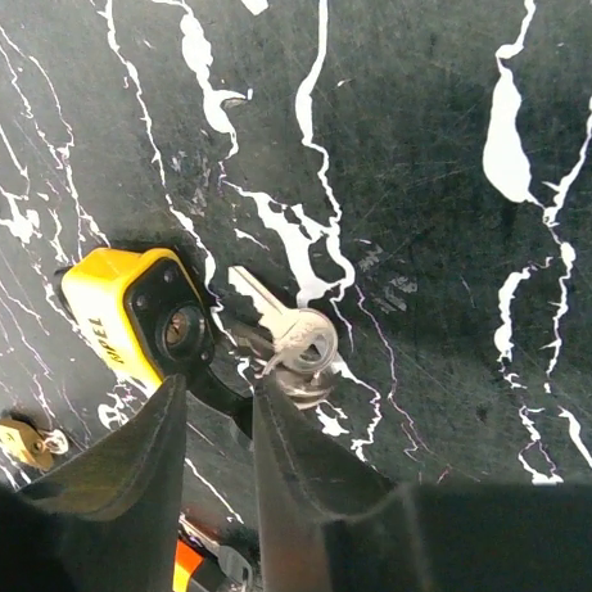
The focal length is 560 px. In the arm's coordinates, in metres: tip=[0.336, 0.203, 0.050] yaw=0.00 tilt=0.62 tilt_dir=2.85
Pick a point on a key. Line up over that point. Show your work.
Key: pixel (302, 328)
Where the gripper would land: (279, 319)
Error right in the image ≈ 0.008 m
Error up in the image ≈ 0.002 m
Image right, in the arm's axes = (cos(yaw), sin(yaw)) = (cos(0.00), sin(0.00)) = (1.000, 0.000)
Image up, in the arm's axes = (-sin(yaw), cos(yaw)) = (0.000, 1.000)
Move = error right × image right + error up × image up = 0.008 × (1.000, 0.000) + 0.002 × (0.000, 1.000) = (0.008, 0.002) m
New position = tip + move = (0.336, 0.203) + (0.008, 0.002) = (0.344, 0.205) m
Distance to move = √(0.008² + 0.002²) = 0.008 m
Lined up already (within 0.02 m)? 0.008 < 0.02, so yes
